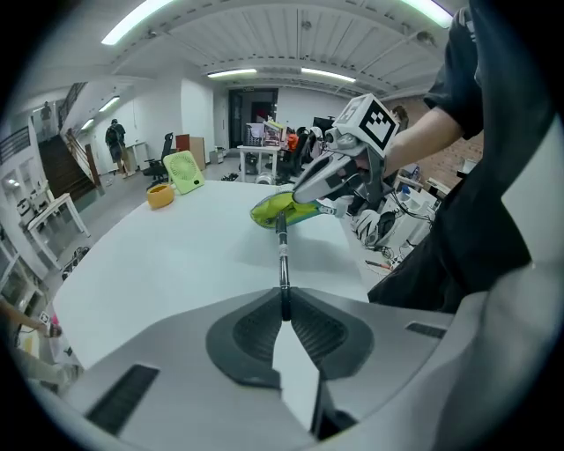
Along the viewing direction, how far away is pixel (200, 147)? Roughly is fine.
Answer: about 2.9 metres
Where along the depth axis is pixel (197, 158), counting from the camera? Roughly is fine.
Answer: about 2.9 metres
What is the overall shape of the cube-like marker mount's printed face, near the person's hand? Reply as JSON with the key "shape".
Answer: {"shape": "square"}
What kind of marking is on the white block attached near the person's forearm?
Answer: A black and white square-code pattern
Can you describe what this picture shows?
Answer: A fisheye view from a gripper holding a slim pen-like object over a white table, while a person dressed in dark clothes works a second gripper holding a yellow-green item in a large, cluttered workshop.
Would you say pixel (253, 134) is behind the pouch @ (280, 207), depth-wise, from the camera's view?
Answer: yes
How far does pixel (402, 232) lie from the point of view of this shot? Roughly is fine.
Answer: about 1.3 metres
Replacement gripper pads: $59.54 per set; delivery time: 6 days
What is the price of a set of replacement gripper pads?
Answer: $59.54 per set
